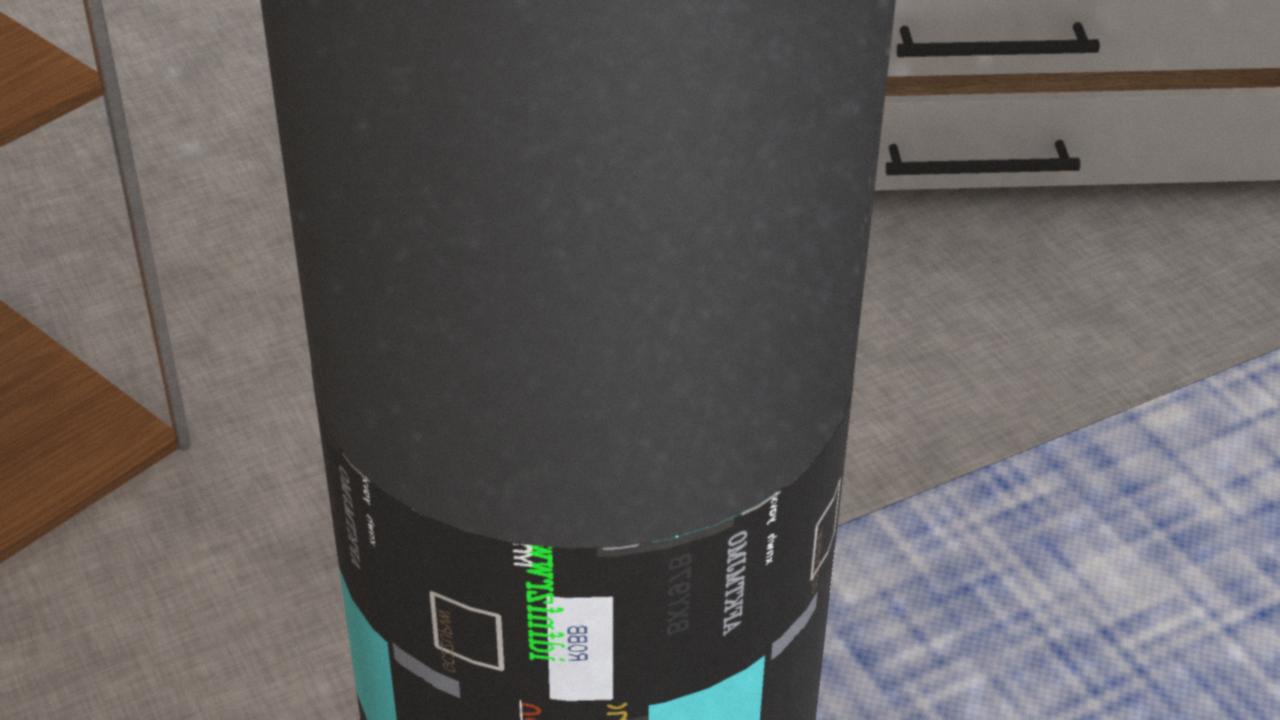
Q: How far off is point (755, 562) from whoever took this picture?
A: 11.8 inches.
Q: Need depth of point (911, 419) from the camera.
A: 58.0 inches.
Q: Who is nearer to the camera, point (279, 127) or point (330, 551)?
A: Point (279, 127).
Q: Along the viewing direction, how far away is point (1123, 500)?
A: 20.0 inches.
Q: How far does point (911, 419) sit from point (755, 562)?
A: 46.9 inches.
